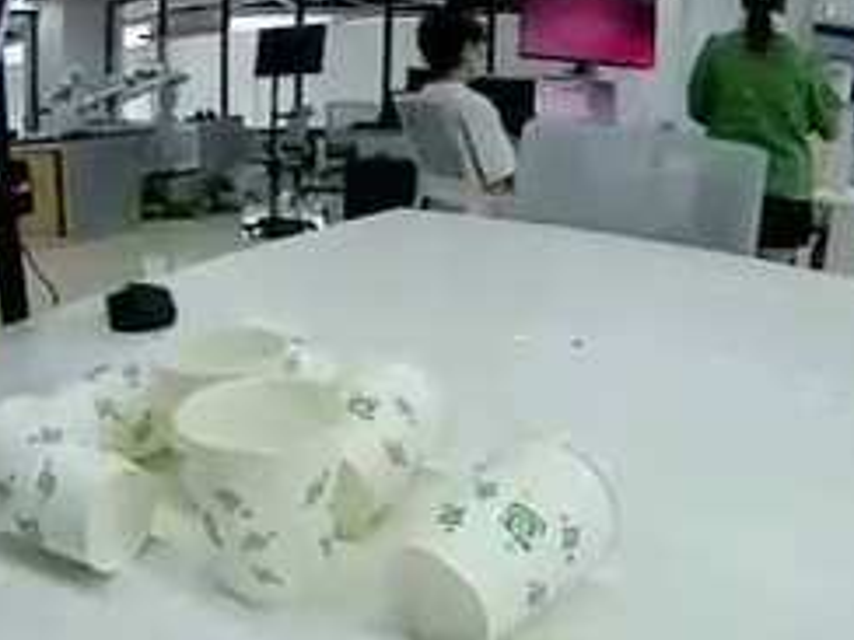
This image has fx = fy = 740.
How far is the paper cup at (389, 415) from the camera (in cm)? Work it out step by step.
Real size ≈ 7.7 cm
Edges: (387, 509), (391, 363)
Size in the image = sqrt((391 - 387)^2 + (509 - 363)^2) = 146 px
Depth = focal length * real size / size in the image = 740 * 7.7 / 146 = 39.0 cm
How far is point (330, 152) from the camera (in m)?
5.018
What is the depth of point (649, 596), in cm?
31.6
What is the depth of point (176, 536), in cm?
35.4
